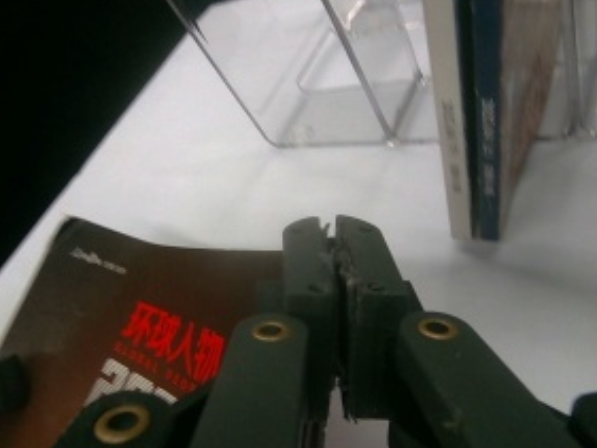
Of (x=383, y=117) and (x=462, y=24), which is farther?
(x=383, y=117)

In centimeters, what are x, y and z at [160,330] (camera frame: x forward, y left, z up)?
(19.3, 5.8, -4.5)

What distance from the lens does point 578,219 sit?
0.162 meters

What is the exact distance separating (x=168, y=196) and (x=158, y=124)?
10.3 centimetres

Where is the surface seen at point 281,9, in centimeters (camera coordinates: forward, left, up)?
(26.8, 1.0, 12.4)

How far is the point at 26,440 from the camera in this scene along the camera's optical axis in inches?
7.91

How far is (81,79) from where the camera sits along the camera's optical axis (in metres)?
1.166

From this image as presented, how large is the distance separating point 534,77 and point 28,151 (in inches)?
46.94

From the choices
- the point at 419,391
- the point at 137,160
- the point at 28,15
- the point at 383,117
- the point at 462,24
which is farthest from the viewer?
the point at 28,15

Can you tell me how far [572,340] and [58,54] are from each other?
1.275 meters

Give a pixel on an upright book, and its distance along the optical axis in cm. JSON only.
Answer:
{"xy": [485, 98], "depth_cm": 11.8}

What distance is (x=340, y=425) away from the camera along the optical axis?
15.6 cm

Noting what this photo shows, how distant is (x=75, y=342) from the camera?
0.211 meters

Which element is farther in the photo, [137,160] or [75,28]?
[75,28]

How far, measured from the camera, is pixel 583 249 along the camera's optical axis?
155 mm

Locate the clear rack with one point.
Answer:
(336, 66)

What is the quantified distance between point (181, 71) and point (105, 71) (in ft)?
3.032

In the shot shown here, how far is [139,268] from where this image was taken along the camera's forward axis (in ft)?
0.707

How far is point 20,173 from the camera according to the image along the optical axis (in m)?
1.087
